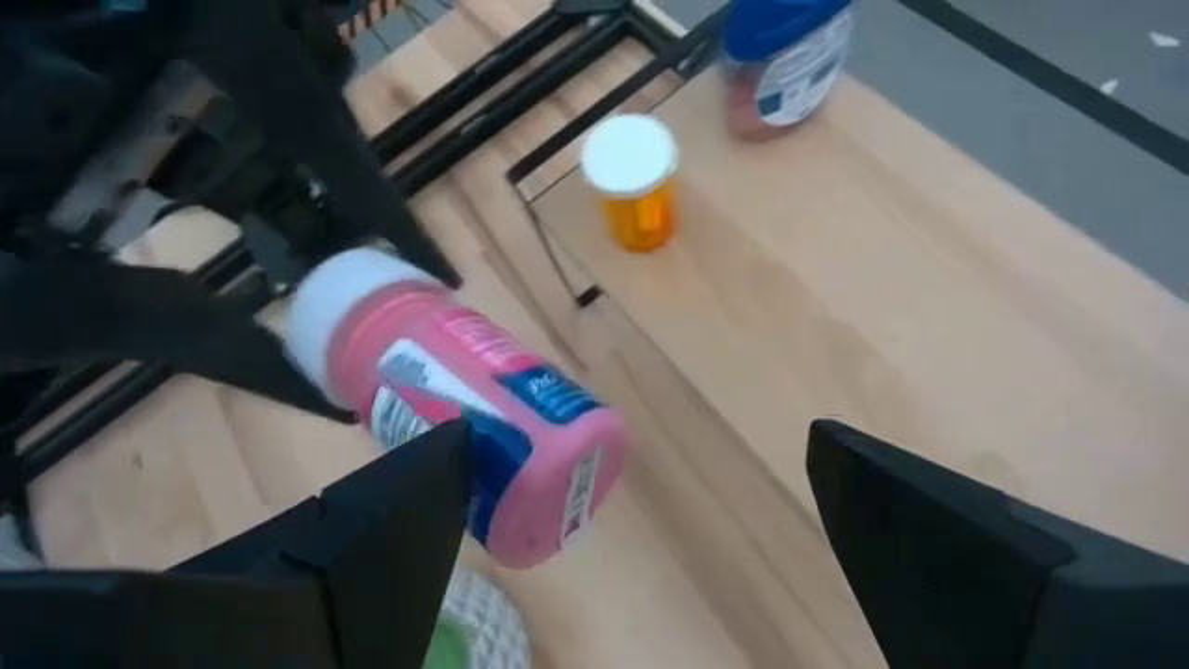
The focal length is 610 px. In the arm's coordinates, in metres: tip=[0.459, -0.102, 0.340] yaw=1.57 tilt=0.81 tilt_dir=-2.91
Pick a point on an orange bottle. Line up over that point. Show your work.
Orange bottle: at (632, 181)
Spot straight below the gripper: (726, 563)
Gap right in the picture ≈ -0.020 m
Gap up in the picture ≈ 0.156 m
Picture right, in the arm's axes = (cos(yaw), sin(yaw)) = (cos(1.57), sin(1.57)) = (0.001, 1.000)
Picture up, in the arm's axes = (-sin(yaw), cos(yaw)) = (-1.000, 0.001)
Move = gap right × picture right + gap up × picture up = -0.020 × (0.001, 1.000) + 0.156 × (-1.000, 0.001) = (-0.156, -0.020) m
New position = tip + move = (0.459, -0.102) + (-0.156, -0.020) = (0.303, -0.122) m
Length of the move = √((-0.156)² + (-0.020)²) = 0.157 m
Lined up before the move (within 0.02 m)? 0.157 ≥ 0.02, so no
